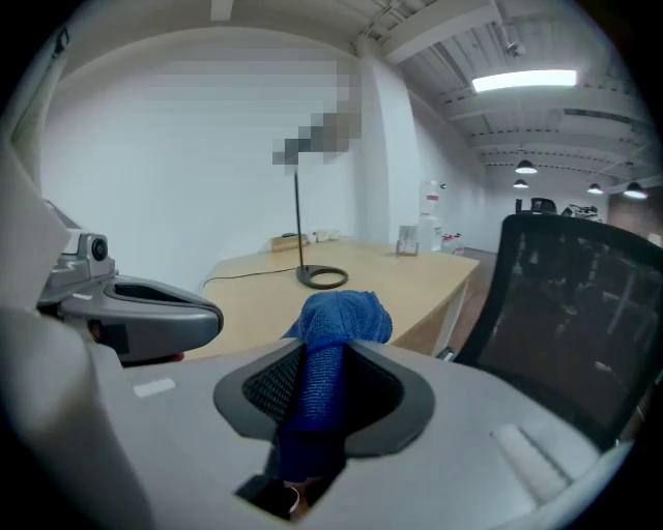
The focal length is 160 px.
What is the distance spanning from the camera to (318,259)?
0.747 m

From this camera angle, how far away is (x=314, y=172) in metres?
1.116

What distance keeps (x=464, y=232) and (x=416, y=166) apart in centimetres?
265.2

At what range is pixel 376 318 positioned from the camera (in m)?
0.112

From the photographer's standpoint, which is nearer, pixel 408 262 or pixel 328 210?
pixel 408 262

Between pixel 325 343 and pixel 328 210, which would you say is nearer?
pixel 325 343

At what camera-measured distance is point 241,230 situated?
96.9 cm

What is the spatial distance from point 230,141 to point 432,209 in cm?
212.4

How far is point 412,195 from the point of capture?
135.6cm

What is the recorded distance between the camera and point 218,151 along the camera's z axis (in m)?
0.767

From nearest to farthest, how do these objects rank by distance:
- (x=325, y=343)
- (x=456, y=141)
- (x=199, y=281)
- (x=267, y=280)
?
1. (x=325, y=343)
2. (x=267, y=280)
3. (x=199, y=281)
4. (x=456, y=141)

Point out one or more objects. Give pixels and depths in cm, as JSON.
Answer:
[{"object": "blue cloth", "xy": [339, 319], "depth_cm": 10.1}]

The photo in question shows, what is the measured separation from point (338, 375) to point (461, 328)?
63.69 inches

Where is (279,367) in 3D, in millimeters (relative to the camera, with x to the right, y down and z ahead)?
(-24, 52, 66)

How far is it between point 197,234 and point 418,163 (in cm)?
199.7

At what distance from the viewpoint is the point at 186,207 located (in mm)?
763

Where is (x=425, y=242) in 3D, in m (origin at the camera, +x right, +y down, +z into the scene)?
(1.153, -0.231, 1.698)

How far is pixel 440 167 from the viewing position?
6.530 ft
